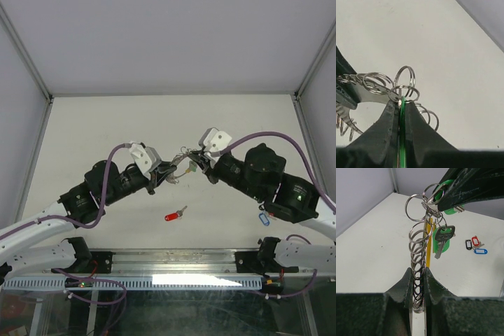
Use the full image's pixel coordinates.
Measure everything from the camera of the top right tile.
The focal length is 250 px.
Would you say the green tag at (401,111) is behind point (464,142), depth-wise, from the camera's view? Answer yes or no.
No

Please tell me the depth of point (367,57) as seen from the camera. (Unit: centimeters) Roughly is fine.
58 centimeters

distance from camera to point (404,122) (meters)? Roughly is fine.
0.11 meters

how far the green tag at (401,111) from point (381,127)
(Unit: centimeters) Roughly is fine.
3 centimeters

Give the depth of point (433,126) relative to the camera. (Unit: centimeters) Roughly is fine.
56 centimeters

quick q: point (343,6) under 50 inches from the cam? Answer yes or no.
Yes

